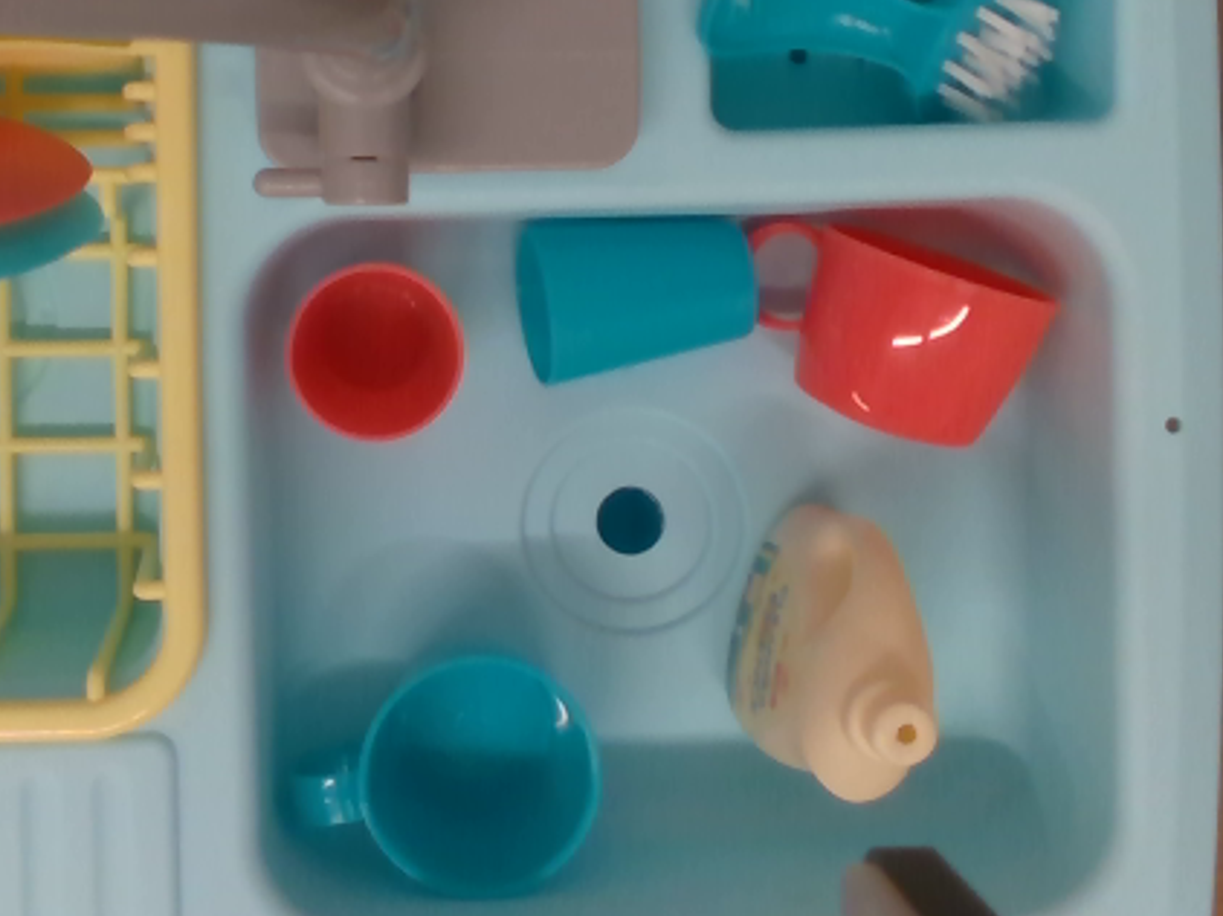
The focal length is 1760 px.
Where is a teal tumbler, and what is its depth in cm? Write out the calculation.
Position in the image: (633, 300)
Edges: (518, 305), (754, 271)
Size in the image = sqrt((754 - 518)^2 + (305 - 271)^2) = 238 px
Actual size: about 5.8 cm
Distance from the camera = focal length * actual size / size in the image = 1760 * 5.8 / 238 = 42.9 cm
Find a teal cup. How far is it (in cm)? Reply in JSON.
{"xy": [473, 775], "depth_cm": 45.8}
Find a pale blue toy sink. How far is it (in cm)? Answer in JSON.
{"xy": [1120, 850], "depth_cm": 41.1}
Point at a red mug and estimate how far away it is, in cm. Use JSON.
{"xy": [925, 326], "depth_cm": 41.4}
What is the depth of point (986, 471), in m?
0.46
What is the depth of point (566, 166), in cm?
38.3
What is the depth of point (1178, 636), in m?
0.41
